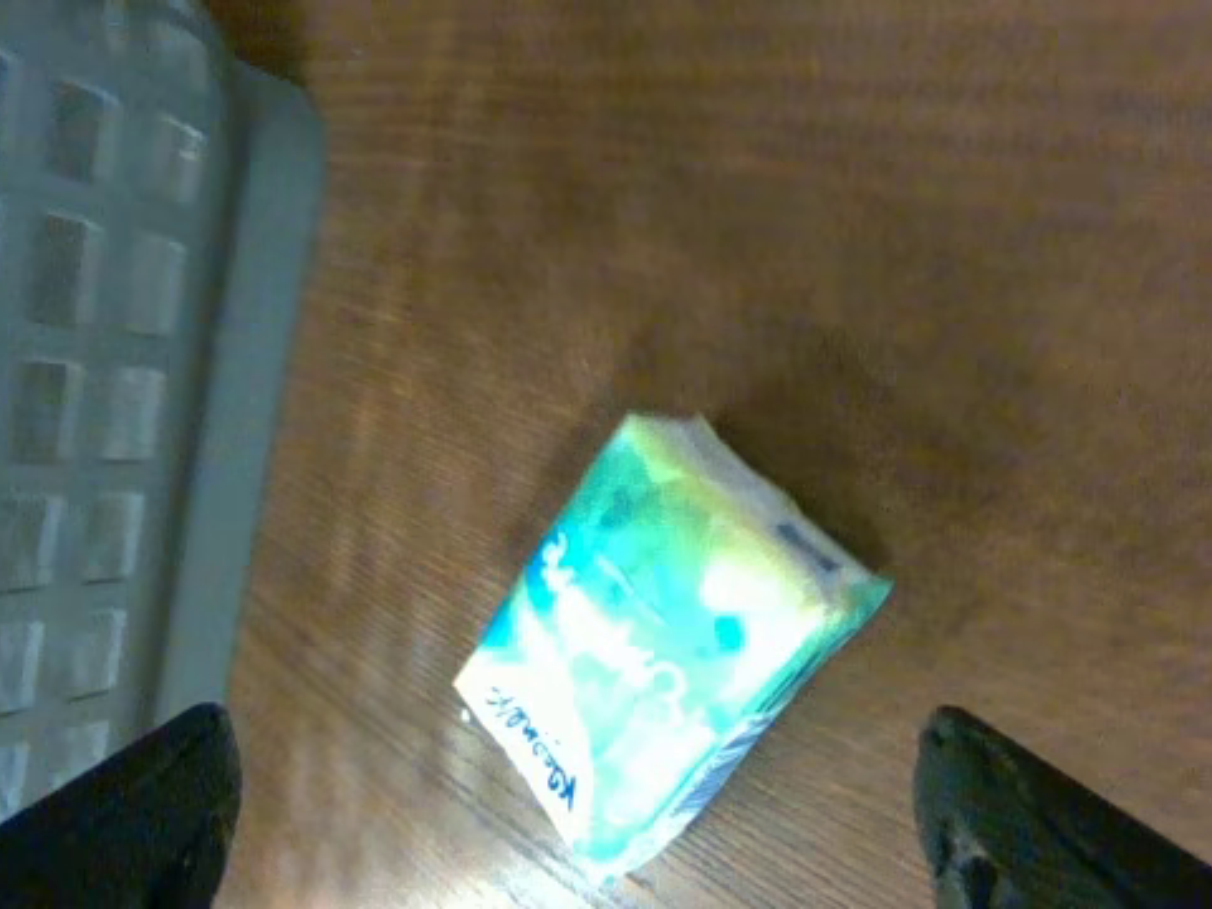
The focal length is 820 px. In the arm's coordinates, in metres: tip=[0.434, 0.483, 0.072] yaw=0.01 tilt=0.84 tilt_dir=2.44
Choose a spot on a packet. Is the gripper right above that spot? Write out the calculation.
Packet: at (688, 602)
Where the gripper would land: (768, 686)
Gap right in the picture ≈ -0.014 m
Gap up in the picture ≈ 0.012 m
Picture right, in the arm's axes = (cos(yaw), sin(yaw)) = (cos(0.01), sin(0.01)) = (1.000, 0.010)
Picture up, in the arm's axes = (-sin(yaw), cos(yaw)) = (-0.010, 1.000)
Move = gap right × picture right + gap up × picture up = -0.014 × (1.000, 0.010) + 0.012 × (-0.010, 1.000) = (-0.014, 0.012) m
Goal = tip + move = (0.434, 0.483) + (-0.014, 0.012) = (0.420, 0.495) m
Length of the move = √((-0.014)² + 0.012²) = 0.018 m
Lined up (within 0.02 m)? 0.018 < 0.02, so yes
